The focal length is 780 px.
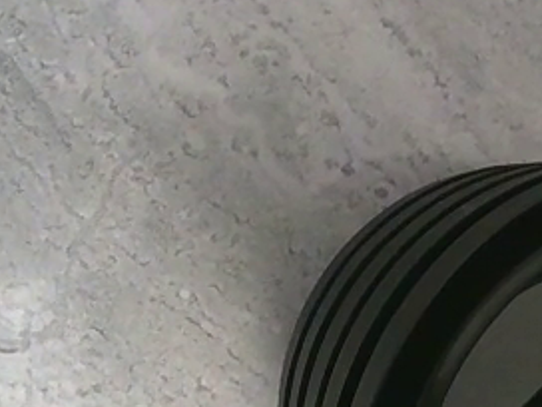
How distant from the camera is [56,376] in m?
0.155

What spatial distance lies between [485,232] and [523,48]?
0.246 ft

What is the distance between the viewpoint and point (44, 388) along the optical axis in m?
0.155

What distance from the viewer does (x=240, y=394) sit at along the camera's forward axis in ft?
0.516

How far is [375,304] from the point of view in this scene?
0.342 ft

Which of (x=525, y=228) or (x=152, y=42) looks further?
(x=152, y=42)

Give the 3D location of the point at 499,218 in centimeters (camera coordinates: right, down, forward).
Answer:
(2.9, 0.2, 9.7)

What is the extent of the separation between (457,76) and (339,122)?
1.01 inches

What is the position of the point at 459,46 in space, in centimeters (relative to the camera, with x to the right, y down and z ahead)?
(3.8, -3.1, 15.6)

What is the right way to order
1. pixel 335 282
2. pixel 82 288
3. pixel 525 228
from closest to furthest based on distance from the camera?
pixel 525 228 → pixel 335 282 → pixel 82 288

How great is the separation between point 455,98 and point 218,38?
4.8cm

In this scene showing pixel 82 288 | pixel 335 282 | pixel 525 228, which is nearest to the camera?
pixel 525 228

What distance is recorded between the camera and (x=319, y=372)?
11.4cm

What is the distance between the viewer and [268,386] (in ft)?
0.517

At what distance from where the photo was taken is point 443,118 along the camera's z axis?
156mm

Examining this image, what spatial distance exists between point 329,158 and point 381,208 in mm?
14

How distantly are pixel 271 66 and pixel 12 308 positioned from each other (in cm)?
6.6

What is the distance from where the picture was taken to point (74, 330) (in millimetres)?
155

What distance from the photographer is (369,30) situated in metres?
0.155

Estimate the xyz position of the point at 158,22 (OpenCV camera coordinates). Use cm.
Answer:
(-2.0, -3.3, 15.2)

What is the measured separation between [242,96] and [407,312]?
0.238 feet

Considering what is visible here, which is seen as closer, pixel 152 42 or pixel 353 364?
pixel 353 364
